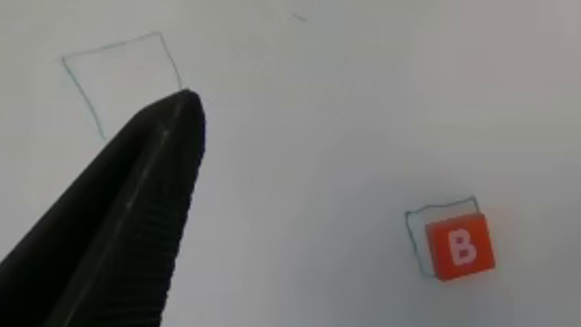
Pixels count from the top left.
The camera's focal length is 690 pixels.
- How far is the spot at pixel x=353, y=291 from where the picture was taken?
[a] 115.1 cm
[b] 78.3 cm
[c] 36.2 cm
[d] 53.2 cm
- [c] 36.2 cm
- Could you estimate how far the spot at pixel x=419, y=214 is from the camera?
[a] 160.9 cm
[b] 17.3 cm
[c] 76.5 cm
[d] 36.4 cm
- [d] 36.4 cm
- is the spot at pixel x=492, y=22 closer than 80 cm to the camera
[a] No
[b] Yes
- [b] Yes
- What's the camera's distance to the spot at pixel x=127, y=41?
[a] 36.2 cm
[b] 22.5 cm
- [a] 36.2 cm
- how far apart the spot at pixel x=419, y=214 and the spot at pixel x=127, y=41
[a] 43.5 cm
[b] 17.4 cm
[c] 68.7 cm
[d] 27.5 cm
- [b] 17.4 cm
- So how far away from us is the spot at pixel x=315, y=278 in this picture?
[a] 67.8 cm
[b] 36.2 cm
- [b] 36.2 cm
